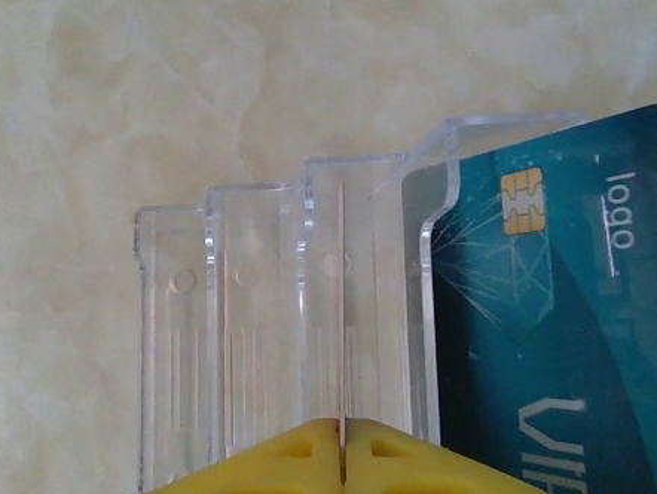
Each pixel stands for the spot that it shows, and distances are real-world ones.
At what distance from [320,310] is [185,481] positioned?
117mm

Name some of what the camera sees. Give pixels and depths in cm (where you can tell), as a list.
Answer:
- blue credit card (573, 362): 9.2 cm
- clear tiered stand (243, 323)

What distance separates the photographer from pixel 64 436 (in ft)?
0.604

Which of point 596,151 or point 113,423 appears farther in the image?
point 113,423

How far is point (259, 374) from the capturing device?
186 millimetres

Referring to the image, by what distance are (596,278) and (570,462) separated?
0.095ft

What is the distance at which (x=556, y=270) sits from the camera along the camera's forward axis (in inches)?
3.77

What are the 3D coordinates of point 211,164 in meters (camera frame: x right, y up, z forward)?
(-0.039, 0.028, 0.195)

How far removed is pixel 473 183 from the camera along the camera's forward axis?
0.110m

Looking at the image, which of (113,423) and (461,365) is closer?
(461,365)

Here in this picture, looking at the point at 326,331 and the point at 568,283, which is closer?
the point at 568,283

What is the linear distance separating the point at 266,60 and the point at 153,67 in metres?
0.039

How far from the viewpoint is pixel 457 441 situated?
11.0cm

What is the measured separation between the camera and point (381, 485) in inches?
2.79

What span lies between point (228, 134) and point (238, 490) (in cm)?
14.4

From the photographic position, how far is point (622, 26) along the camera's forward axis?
20.2 centimetres

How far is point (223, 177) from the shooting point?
19.5 cm

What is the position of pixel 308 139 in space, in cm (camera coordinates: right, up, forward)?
(-0.7, 3.6, 19.6)
